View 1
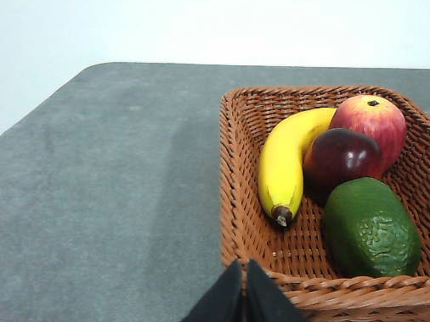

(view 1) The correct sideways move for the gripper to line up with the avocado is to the right.
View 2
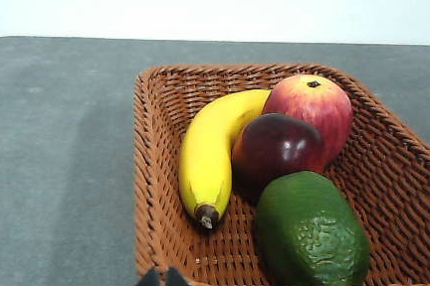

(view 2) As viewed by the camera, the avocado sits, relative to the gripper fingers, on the right.
